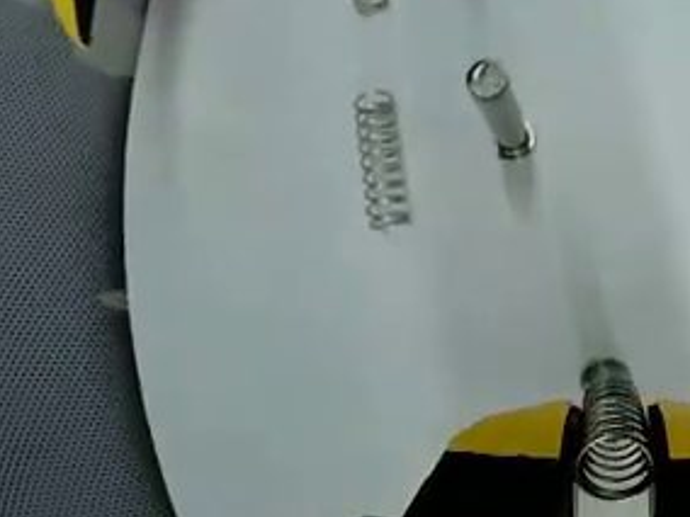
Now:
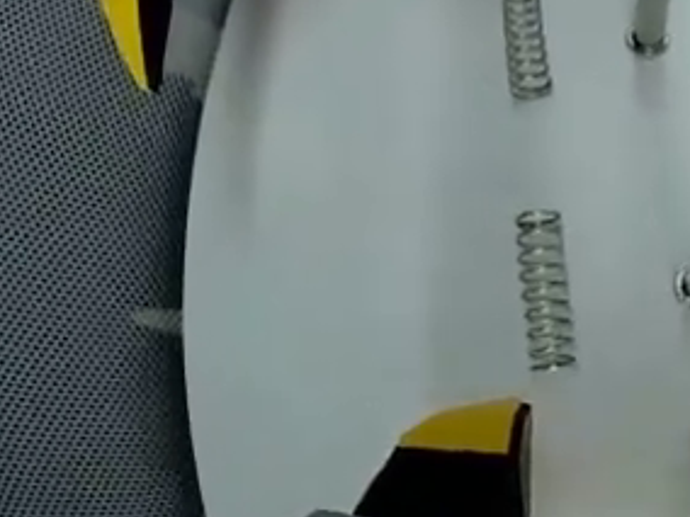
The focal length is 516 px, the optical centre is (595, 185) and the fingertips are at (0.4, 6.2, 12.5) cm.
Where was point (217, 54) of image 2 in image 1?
[143, 38]
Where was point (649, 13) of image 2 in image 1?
out of view
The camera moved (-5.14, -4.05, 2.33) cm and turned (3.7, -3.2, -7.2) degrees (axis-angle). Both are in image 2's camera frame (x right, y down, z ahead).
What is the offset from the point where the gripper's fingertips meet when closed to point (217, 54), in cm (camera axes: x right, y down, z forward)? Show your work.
Same point in image 1: (143, 38)
Lens distortion: too large to triangulate
Depth by eye ≈ 20.3 cm
Right of the camera ≈ -19.1 cm
Down from the camera ≈ -6.6 cm
From the fingertips = (right, down, depth) − fingertips = (-19.1, -6.6, 20.3) − (0.4, 6.2, 12.5) = (-19.5, -12.8, 7.8) cm
Between the fingers? no
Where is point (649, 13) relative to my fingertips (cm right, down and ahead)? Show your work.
Same point in image 1: out of view, so can't triangulate
Depth by eye ≈ 17.0 cm
Right of the camera ≈ 1.9 cm
Down from the camera ≈ -5.9 cm
From the fingertips = (right, down, depth) − fingertips = (1.9, -5.9, 17.0) − (0.4, 6.2, 12.5) = (1.5, -12.1, 4.5) cm
Between the fingers? no
